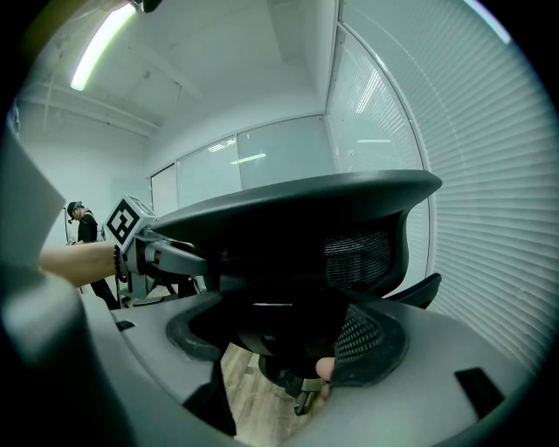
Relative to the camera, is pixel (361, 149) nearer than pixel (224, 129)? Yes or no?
yes
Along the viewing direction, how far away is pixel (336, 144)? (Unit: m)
approximately 1.34 m
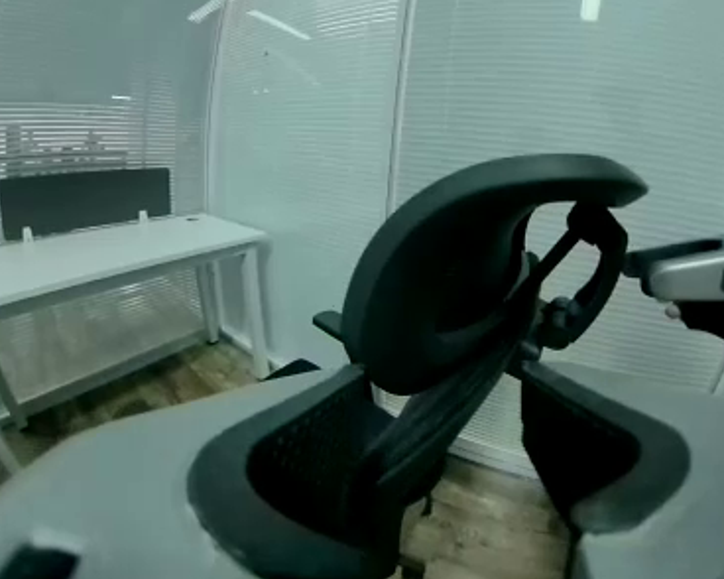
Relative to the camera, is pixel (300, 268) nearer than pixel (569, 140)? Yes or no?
no
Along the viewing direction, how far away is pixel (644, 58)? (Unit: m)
approximately 0.39 m
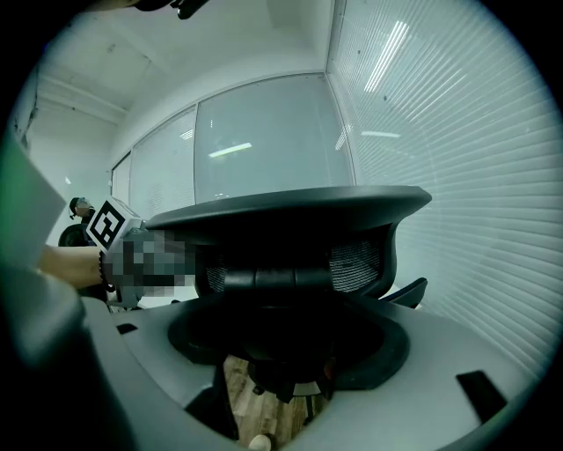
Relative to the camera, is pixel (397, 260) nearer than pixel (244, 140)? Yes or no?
yes
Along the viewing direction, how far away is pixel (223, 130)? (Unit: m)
approximately 0.93 m
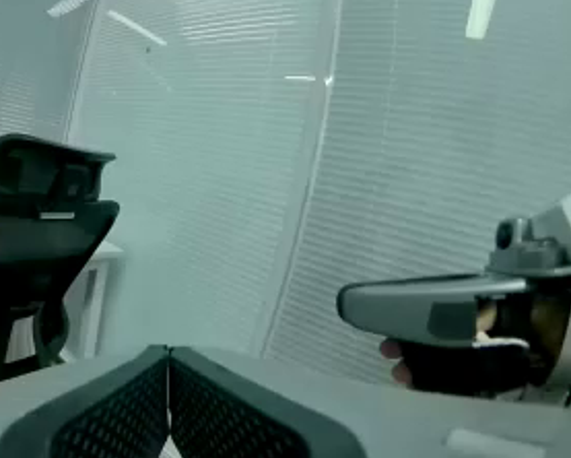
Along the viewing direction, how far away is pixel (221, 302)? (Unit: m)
approximately 0.95 m
